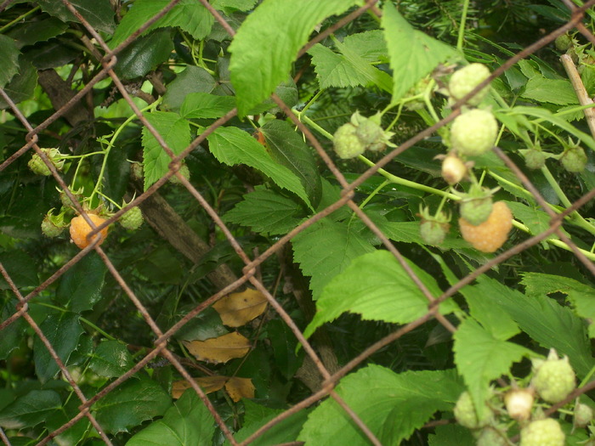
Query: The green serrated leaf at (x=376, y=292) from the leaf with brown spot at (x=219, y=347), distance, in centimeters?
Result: 24.7 centimeters
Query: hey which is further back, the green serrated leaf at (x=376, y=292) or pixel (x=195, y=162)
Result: pixel (x=195, y=162)
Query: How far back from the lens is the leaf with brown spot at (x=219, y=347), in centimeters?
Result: 57.5 centimeters
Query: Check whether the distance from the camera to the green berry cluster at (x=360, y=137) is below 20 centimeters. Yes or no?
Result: no
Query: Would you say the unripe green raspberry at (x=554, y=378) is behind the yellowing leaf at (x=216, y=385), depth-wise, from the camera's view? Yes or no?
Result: no
